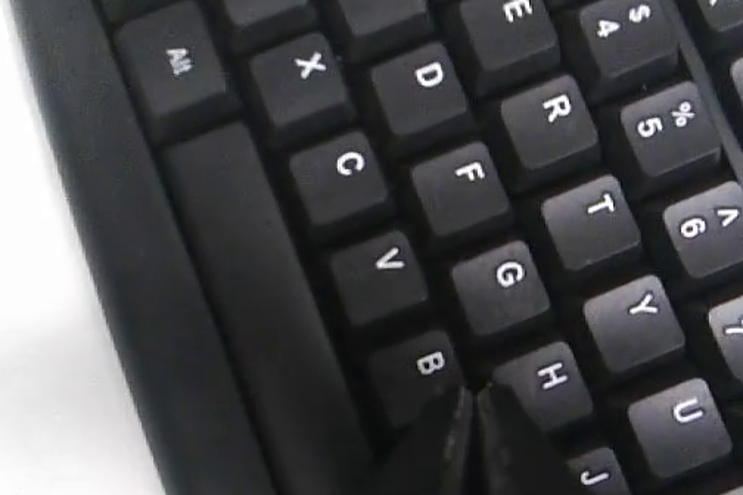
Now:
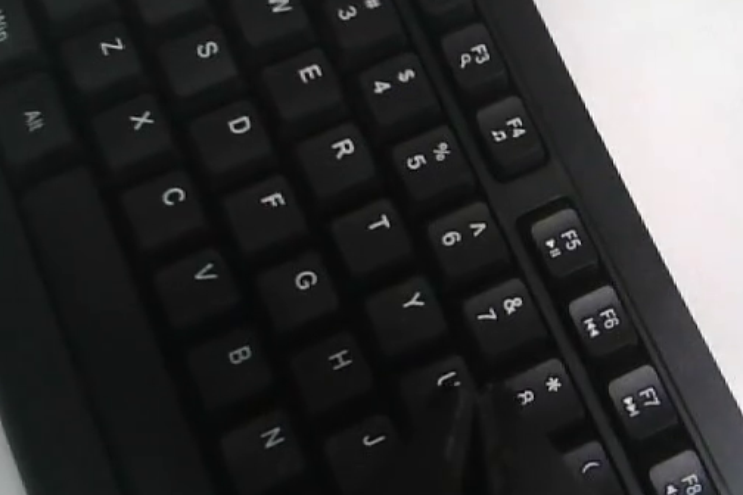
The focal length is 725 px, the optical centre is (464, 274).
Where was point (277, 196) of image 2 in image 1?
[476, 167]
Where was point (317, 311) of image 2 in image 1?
[523, 314]
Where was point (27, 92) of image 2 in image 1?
[170, 24]
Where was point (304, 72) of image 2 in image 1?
[510, 8]
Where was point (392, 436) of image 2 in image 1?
[617, 474]
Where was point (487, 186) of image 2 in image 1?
[734, 160]
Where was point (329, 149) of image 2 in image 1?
[540, 109]
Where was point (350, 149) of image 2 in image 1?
[565, 109]
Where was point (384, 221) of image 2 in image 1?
[607, 203]
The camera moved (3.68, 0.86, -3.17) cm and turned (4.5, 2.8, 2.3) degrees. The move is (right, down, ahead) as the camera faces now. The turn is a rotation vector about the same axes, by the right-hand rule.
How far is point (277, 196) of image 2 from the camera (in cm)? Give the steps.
In image 1: (476, 167)
Lens distortion: small
Corrected for the turn = (476, 167) rotated by (-4.5, -2.8, -2.3) degrees = (437, 225)
Parallax in x = 437 - 277 = 160 px
Pixels from centre = 437 - 464 = -27 px
Depth = (focal length * move right - pixels from centre * move ahead) / parallax = (725 * 3.68 - (-27) * (-3.17)) / 160 = (2668 - 85.59) / 160 = 2582.41 / 160 = 16.1 cm
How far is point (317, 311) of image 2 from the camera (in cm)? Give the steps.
In image 1: (523, 314)
Lens distortion: small
Corrected for the turn = (523, 314) rotated by (-4.5, -2.8, -2.3) degrees = (490, 370)
Parallax in x = 490 - 317 = 173 px
Pixels from centre = 490 - 464 = 26 px
Depth = (focal length * move right - pixels from centre * move ahead) / parallax = (725 * 3.68 - 26 * (-3.17)) / 173 = (2668 - (-82.42)) / 173 = 2750.42 / 173 = 15.9 cm
